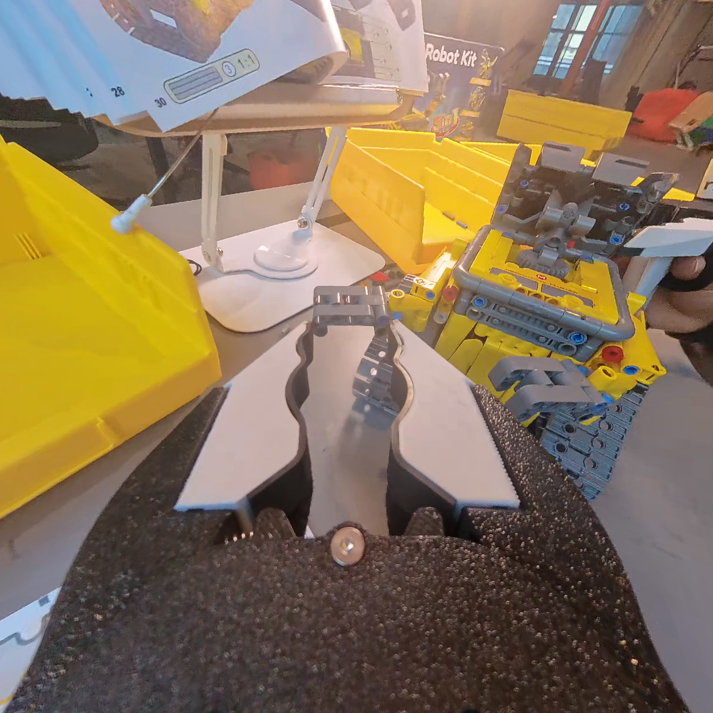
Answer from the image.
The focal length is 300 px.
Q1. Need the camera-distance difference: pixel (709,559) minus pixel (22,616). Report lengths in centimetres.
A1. 5.3 cm.

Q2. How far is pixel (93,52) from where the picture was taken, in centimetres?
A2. 11.7 cm.

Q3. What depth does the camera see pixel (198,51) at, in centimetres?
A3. 13.4 cm.

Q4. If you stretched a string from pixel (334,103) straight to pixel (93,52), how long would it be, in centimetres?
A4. 15.4 cm.

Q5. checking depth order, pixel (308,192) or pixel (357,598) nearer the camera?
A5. Pixel (357,598).

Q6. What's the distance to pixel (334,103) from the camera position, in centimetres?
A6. 22.3 cm.

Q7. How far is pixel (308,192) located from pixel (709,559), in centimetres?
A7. 63.0 cm.

